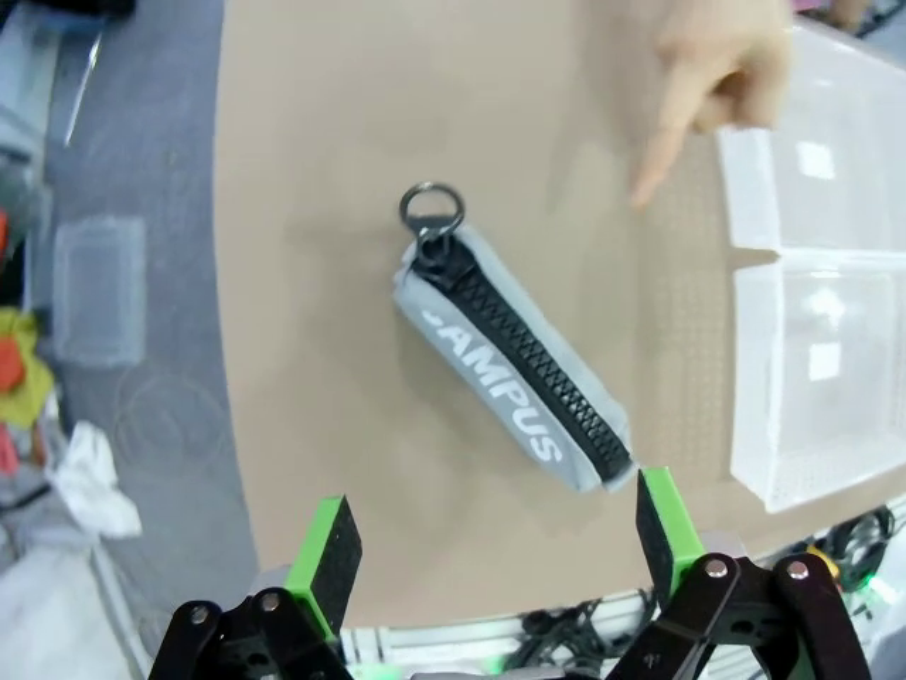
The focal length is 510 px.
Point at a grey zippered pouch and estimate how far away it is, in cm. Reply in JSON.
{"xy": [511, 361], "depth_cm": 30.2}
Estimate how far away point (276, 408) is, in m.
0.380
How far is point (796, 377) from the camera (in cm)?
43.6
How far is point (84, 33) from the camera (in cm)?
106.1
